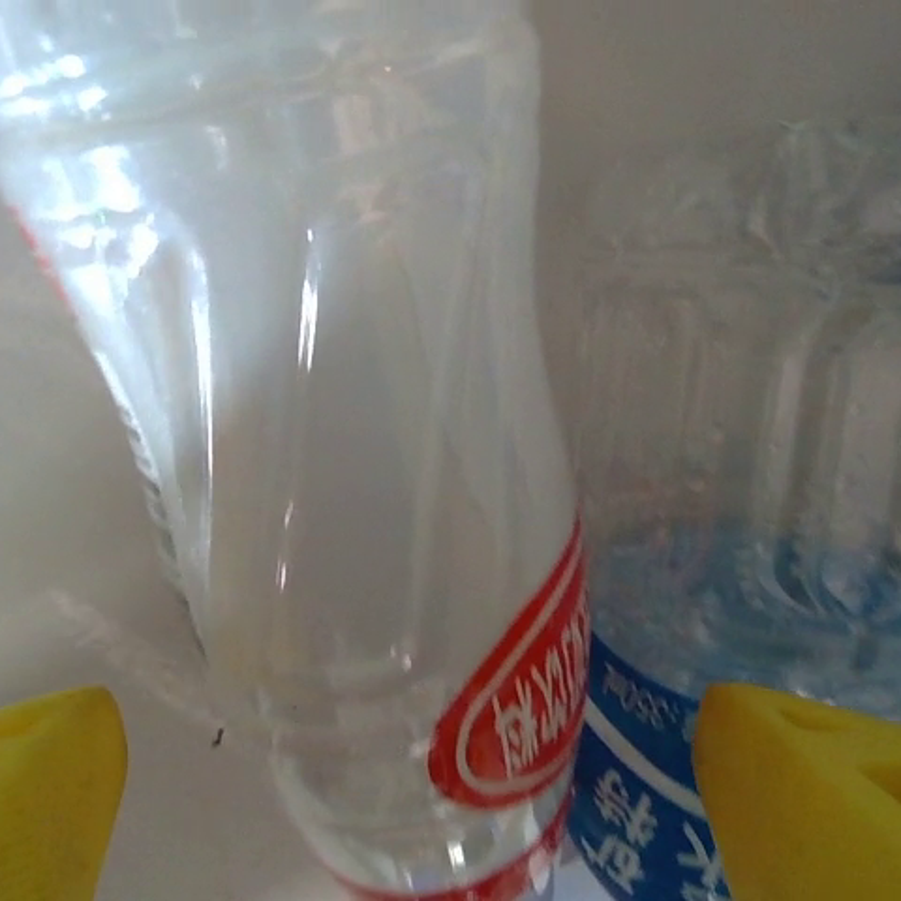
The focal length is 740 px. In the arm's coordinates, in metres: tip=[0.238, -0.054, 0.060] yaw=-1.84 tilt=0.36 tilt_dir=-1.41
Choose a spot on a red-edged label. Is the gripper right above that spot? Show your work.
Red-edged label: pixel (503, 740)
Spot straight below the gripper: (407, 724)
Error right in the image ≈ 0.010 m
Error up in the image ≈ 0.001 m
Image right, in the arm's axes = (cos(yaw), sin(yaw)) = (cos(-1.84), sin(-1.84)) = (-0.266, -0.964)
Image up, in the arm's axes = (-sin(yaw), cos(yaw)) = (0.964, -0.266)
Move = error right · image right + error up · image up = 0.010 · (-0.266, -0.964) + 0.001 · (0.964, -0.266) = (-0.002, -0.010) m
Target = tip + move = (0.238, -0.054) + (-0.002, -0.010) = (0.236, -0.064) m
Distance to move = √((-0.002)² + (-0.010)²) = 0.010 m
Lined up (within 0.02 m)? 0.010 < 0.02, so yes
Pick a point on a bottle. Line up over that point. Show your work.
Bottle: pixel (425, 637)
Spot straight below the gripper: (407, 724)
Error right in the image ≈ 0.001 m
Error up in the image ≈ 0.015 m
Image right, in the arm's axes = (cos(yaw), sin(yaw)) = (cos(-1.84), sin(-1.84)) = (-0.266, -0.964)
Image up, in the arm's axes = (-sin(yaw), cos(yaw)) = (0.964, -0.266)
Move = error right · image right + error up · image up = 0.001 · (-0.266, -0.964) + 0.015 · (0.964, -0.266) = (0.014, -0.005) m
Target = tip + move = (0.238, -0.054) + (0.014, -0.005) = (0.252, -0.059) m
Distance to move = √(0.014² + (-0.005)²) = 0.015 m
Lined up to begin with (within 0.02 m)? 0.015 < 0.02, so yes
